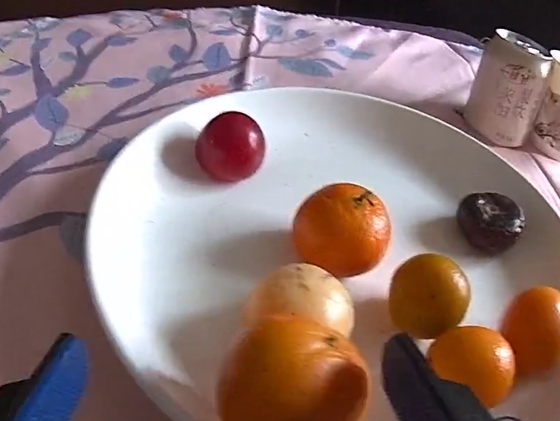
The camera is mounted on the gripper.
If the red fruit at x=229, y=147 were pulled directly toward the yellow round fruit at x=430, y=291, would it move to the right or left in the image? Right
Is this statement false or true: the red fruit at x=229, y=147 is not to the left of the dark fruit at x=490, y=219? False
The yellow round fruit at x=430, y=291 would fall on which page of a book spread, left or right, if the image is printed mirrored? Left
